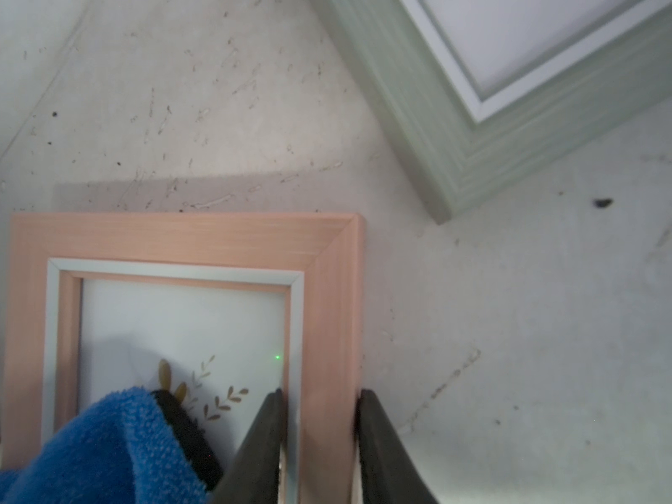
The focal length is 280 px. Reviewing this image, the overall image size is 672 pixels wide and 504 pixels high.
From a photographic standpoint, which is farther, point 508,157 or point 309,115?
point 309,115

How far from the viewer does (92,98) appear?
12.4 centimetres

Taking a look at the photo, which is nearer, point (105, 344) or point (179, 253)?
point (179, 253)

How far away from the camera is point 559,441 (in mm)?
91

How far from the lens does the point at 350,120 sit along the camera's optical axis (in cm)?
10.2

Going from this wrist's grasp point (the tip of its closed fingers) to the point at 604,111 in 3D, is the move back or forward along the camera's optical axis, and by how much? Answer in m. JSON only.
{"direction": "back", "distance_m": 0.019}

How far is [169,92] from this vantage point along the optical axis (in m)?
0.116

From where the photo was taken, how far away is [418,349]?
9.8 cm

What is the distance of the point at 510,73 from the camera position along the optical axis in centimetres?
9.0

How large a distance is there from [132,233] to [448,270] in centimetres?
11.1

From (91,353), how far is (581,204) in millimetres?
188

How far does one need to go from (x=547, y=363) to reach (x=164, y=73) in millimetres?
175

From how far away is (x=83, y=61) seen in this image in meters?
0.125

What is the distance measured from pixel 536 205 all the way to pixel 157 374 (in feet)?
0.483

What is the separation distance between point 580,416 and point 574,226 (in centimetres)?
5.3

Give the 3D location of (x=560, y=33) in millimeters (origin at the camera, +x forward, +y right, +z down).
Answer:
(88, 66, -60)

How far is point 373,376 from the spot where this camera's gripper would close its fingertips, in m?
0.021

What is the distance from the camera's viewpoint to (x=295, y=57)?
0.106 metres

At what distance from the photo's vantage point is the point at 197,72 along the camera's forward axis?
114mm

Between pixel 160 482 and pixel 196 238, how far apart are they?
70 mm

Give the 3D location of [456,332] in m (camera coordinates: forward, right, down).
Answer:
(0.096, 0.039, 0.025)

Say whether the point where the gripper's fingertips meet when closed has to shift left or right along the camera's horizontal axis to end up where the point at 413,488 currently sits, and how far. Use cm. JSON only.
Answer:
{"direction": "right", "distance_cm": 2.2}

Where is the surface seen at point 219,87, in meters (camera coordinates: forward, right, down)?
(0.112, -0.048, -0.062)

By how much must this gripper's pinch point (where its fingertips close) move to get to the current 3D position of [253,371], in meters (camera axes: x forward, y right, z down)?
(0.007, -0.025, -0.009)
